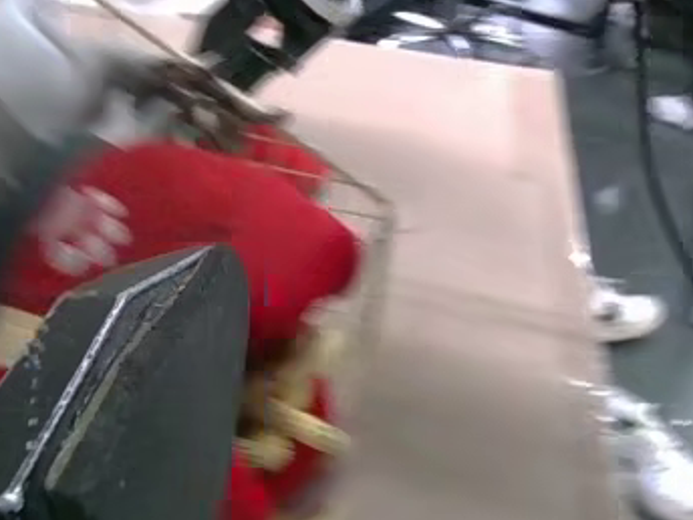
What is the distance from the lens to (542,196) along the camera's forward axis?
51.5 cm

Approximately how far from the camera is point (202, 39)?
0.43 metres

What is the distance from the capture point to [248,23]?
0.41 metres

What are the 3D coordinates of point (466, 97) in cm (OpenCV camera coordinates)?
(10.1, -13.5, 65.0)

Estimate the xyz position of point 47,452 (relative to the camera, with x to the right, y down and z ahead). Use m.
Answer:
(-0.021, 0.014, 0.060)

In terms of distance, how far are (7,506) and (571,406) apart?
1.087 ft

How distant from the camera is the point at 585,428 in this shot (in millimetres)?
350

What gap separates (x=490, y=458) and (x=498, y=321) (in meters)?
0.09

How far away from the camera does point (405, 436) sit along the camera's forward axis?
0.34 m

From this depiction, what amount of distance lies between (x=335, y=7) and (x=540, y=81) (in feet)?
1.14

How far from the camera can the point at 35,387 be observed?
6.5 centimetres

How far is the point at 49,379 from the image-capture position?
0.217 feet

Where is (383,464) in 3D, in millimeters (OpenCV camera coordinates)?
(16, 82, 326)

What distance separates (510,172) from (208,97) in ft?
1.02

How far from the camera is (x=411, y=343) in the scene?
15.28 inches

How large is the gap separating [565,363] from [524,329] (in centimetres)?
2.9

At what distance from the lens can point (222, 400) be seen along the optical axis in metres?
0.09
